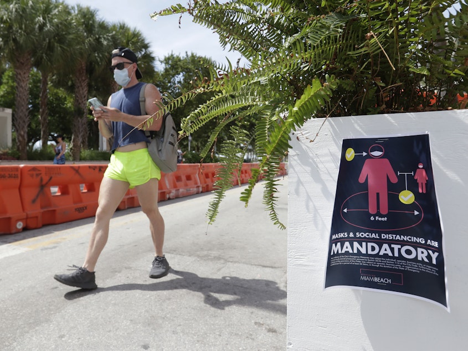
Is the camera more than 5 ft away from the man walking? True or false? True.
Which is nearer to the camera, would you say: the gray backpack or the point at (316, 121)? point at (316, 121)
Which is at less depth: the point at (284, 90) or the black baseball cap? point at (284, 90)
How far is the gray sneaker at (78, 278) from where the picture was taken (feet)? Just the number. 9.9
